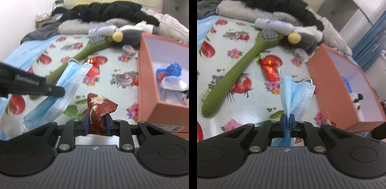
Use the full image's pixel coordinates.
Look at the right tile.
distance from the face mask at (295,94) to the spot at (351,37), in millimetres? Approximately 2492 millimetres
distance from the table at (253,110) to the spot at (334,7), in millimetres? Approximately 2505 millimetres
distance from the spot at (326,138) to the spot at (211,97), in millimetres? Approximately 228 millimetres
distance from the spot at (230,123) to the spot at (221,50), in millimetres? Approximately 255 millimetres
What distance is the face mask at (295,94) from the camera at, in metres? Approximately 0.185 metres
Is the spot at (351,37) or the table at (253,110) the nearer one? The table at (253,110)
